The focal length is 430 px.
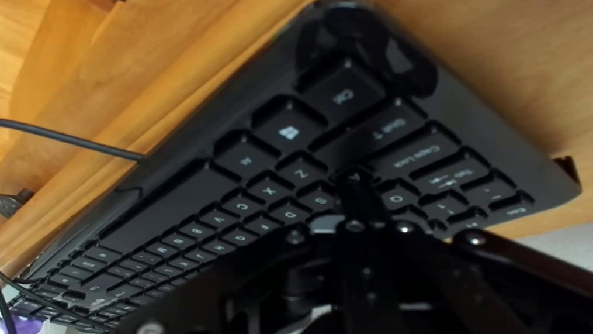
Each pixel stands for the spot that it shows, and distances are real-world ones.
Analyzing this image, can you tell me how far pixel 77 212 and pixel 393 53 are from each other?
0.659ft

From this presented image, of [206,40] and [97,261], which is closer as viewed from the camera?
[206,40]

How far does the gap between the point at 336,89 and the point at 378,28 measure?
0.81 inches

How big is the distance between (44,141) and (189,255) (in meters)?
0.124

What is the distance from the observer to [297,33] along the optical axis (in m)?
0.113

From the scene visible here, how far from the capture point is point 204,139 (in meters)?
0.151

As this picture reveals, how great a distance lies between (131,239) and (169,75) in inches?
4.04

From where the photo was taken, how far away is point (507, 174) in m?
0.162

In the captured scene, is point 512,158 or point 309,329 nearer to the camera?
point 309,329

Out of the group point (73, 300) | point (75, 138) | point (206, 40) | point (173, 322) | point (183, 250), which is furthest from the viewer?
point (73, 300)

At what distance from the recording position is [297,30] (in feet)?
0.369

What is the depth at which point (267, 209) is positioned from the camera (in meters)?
0.193

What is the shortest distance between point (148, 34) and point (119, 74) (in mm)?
32

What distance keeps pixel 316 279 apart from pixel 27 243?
0.809 feet

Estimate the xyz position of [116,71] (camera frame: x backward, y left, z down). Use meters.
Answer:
(-0.212, 0.091, -0.048)

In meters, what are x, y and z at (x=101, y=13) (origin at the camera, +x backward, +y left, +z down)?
(-0.610, 0.284, -0.223)

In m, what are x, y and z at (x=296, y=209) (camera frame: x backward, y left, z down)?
(-0.186, 0.000, 0.018)

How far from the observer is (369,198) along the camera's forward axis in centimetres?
15.0

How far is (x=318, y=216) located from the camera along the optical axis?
19.4 centimetres

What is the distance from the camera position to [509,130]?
143 millimetres

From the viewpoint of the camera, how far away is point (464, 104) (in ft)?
0.435

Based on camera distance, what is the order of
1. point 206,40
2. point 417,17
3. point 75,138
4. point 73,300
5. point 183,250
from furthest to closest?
point 73,300 > point 183,250 > point 75,138 > point 206,40 > point 417,17

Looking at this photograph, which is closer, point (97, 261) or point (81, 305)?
point (97, 261)
